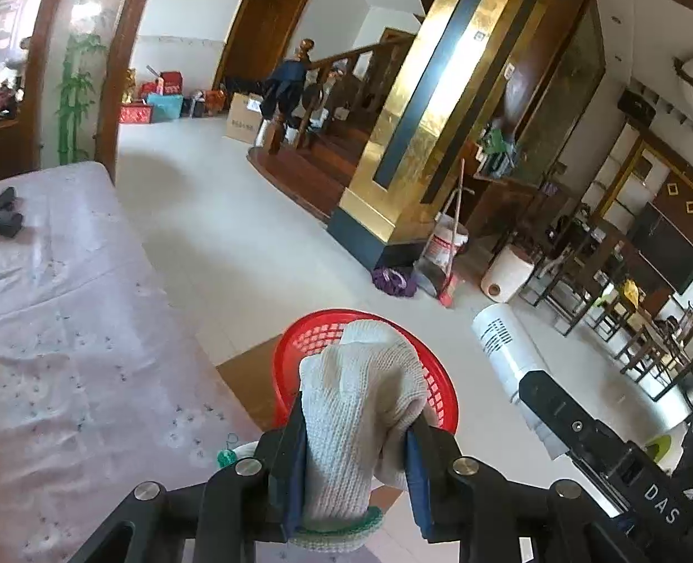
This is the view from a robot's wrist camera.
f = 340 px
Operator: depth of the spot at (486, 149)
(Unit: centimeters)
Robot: around 194.5 centimeters
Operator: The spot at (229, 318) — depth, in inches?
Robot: around 56.5 inches
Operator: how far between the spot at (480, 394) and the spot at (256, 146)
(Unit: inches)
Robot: around 112.8 inches
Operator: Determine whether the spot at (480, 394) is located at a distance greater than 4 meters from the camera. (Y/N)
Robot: N
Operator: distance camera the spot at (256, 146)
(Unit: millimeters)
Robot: around 3073 millimeters
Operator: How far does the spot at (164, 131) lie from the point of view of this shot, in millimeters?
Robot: around 2990 millimeters
